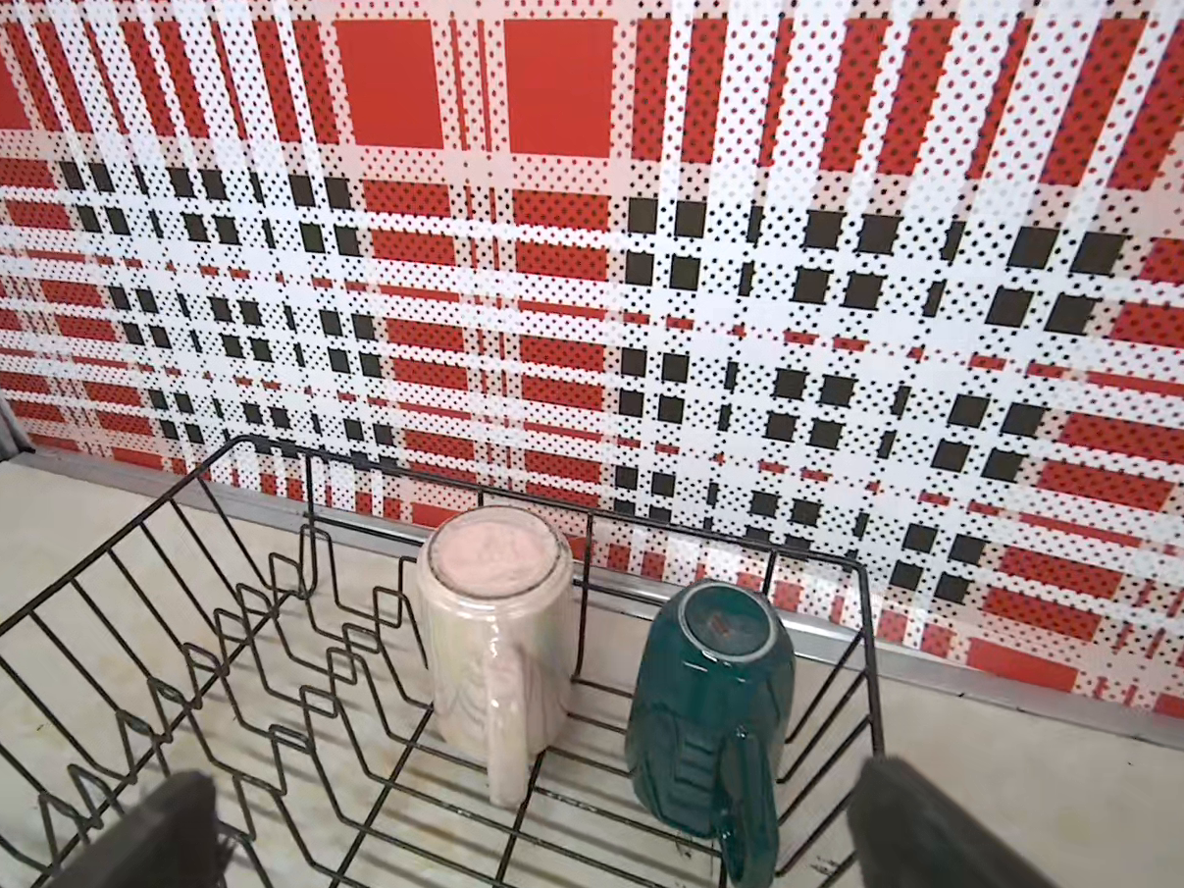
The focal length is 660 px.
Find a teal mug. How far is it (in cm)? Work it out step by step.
Position in the image: (711, 708)
Opposite edges: (698, 835), (721, 581)
Size in pixels = sqrt((721 - 698)^2 + (835 - 581)^2) = 255 px
Actual size ≈ 12.6 cm
Depth = focal length * actual size / size in pixels = 660 * 12.6 / 255 = 32.6 cm
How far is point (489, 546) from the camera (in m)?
0.358
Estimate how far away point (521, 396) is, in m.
0.537
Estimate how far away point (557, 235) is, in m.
0.453
